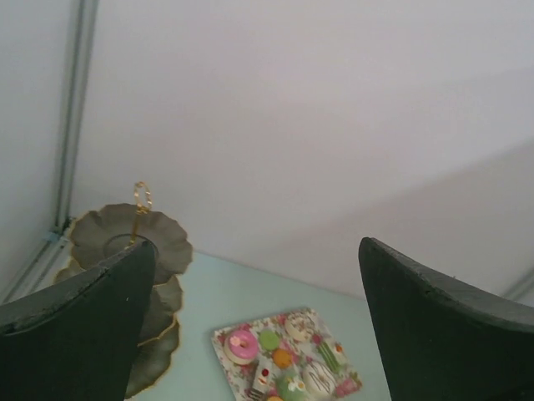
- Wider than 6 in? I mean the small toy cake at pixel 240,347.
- no
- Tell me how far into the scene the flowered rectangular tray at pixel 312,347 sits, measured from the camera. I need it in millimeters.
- 813 mm
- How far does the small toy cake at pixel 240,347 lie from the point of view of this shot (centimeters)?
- 71.7 cm
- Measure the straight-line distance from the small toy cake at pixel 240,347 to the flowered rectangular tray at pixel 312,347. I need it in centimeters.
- 18.9 cm
